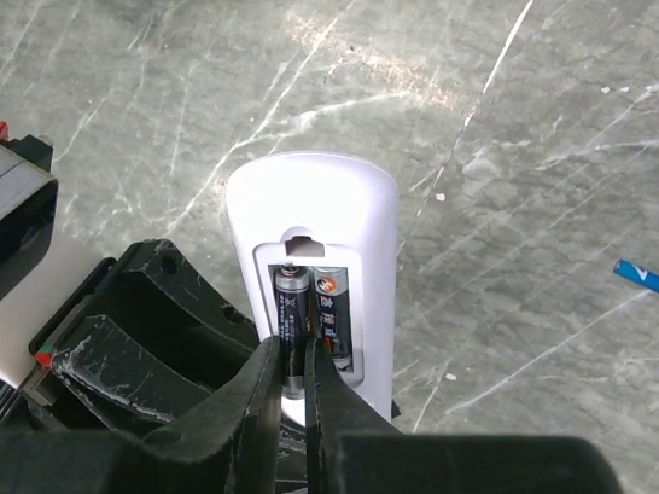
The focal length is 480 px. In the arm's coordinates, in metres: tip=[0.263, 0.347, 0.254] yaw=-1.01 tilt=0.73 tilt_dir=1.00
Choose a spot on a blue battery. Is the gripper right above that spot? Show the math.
Blue battery: pixel (624, 268)
Going straight down, the gripper lands at: (293, 346)
Error right in the image ~ 0.139 m
Error up in the image ~ -0.007 m, after correcting for the viewing angle (in raw pixels, the point is above the landing spot)
Image right, in the arm's axes = (cos(yaw), sin(yaw)) = (cos(-1.01), sin(-1.01)) = (0.532, -0.847)
Image up, in the arm's axes = (-sin(yaw), cos(yaw)) = (0.847, 0.532)
Move = error right * image right + error up * image up = 0.139 * (0.532, -0.847) + (-0.007) * (0.847, 0.532) = (0.068, -0.121) m
Goal = tip + move = (0.263, 0.347) + (0.068, -0.121) = (0.331, 0.226) m
Length of the move = sqrt(0.068**2 + (-0.121)**2) = 0.139 m
Lined up (within 0.02 m)? 0.139 >= 0.02, so no
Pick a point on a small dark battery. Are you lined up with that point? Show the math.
Small dark battery: pixel (292, 280)
Going straight down, the gripper lands at: (293, 346)
Error right in the image ~ 0.006 m
Error up in the image ~ 0.025 m
Image right, in the arm's axes = (cos(yaw), sin(yaw)) = (cos(-1.01), sin(-1.01)) = (0.532, -0.847)
Image up, in the arm's axes = (-sin(yaw), cos(yaw)) = (0.847, 0.532)
Move = error right * image right + error up * image up = 0.006 * (0.532, -0.847) + 0.025 * (0.847, 0.532) = (0.024, 0.008) m
Goal = tip + move = (0.263, 0.347) + (0.024, 0.008) = (0.287, 0.355) m
Length of the move = sqrt(0.024**2 + 0.008**2) = 0.025 m
Lined up (within 0.02 m)? 0.025 >= 0.02, so no
